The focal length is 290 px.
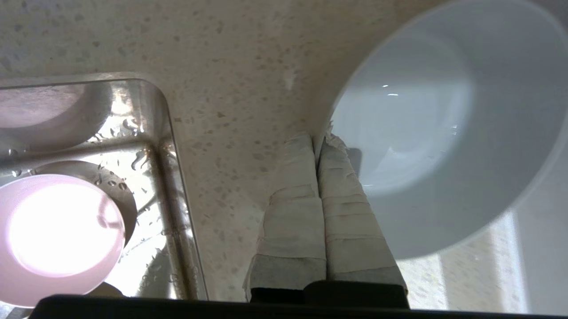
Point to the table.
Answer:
(249, 79)

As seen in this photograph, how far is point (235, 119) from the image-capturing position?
0.166 meters

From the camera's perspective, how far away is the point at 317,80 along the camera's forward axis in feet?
0.599

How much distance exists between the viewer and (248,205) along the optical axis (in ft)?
0.560

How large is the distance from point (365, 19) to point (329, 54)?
0.040 metres

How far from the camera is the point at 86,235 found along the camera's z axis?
293mm

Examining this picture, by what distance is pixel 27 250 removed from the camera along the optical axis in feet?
0.925

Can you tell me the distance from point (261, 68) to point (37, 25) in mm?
109

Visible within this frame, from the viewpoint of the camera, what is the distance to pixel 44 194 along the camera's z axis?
0.281m

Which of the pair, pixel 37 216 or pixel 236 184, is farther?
pixel 37 216

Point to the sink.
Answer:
(173, 177)

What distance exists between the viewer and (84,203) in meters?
0.289

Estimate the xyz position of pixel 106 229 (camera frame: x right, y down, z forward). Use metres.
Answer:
(-0.183, 0.072, 0.293)

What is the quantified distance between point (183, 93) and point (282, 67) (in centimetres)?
6.1

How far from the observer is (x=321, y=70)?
7.23 inches

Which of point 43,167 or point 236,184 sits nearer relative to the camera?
point 236,184

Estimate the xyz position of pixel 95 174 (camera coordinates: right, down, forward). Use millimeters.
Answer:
(-194, 14, 292)
